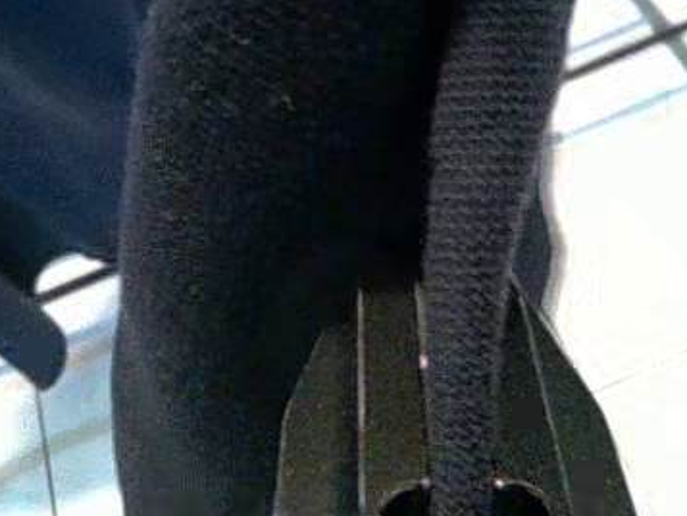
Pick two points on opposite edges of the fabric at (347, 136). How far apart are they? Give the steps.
Physical size ≈ 3.8 cm
Opposite edges: (136, 103), (531, 166)
Size in the image = √((531 − 136)² + (166 − 103)²) = 400 px
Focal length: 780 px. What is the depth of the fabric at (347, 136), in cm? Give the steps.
Distance = focal length × physical size ÷ size in the image = 780 × 3.8 ÷ 400 = 7.4 cm
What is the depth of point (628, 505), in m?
0.063
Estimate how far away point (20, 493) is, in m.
0.770
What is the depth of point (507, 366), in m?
0.073
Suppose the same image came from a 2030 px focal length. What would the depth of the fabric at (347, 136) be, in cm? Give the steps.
Distance = focal length × physical size ÷ size in the image = 2030 × 3.8 ÷ 400 = 19.3 cm
